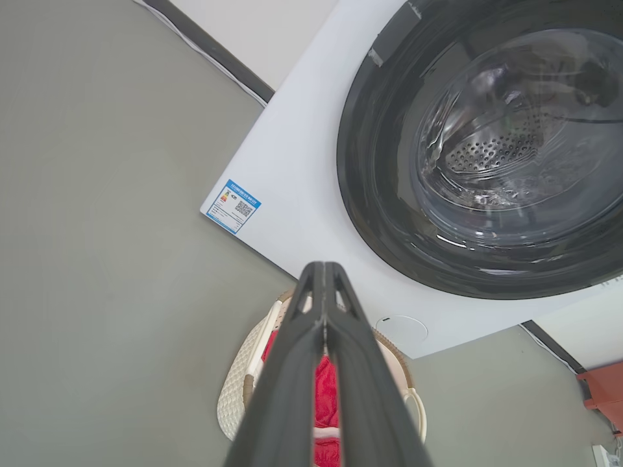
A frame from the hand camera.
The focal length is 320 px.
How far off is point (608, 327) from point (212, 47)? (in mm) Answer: Roughly 1651 mm in a straight line.
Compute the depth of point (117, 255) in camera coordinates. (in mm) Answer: It's 542 mm away.
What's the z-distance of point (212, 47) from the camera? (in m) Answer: That's 1.020 m.
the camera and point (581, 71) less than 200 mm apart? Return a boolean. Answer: False
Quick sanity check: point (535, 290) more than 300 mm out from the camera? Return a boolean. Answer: True
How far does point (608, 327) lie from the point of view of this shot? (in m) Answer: Point (608, 327) sits about 1.042 m away.
